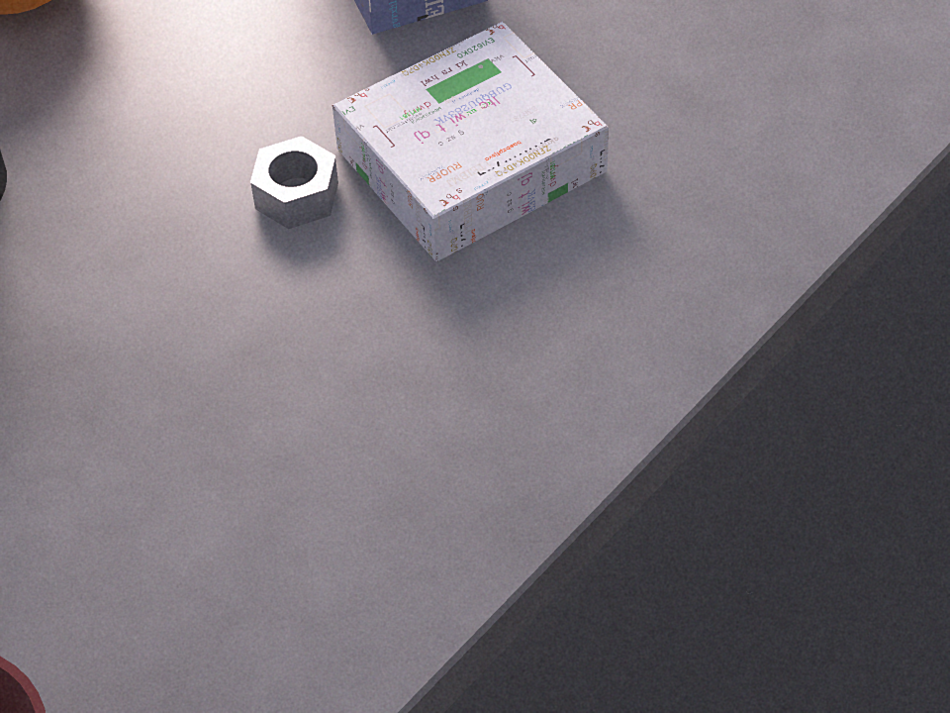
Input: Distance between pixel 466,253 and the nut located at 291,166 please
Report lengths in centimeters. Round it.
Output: 9
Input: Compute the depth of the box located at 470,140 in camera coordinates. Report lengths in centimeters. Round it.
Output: 83
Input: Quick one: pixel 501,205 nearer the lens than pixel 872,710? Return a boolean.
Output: true
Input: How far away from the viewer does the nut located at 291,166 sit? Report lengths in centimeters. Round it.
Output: 85
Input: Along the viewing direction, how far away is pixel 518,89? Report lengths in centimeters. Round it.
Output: 85
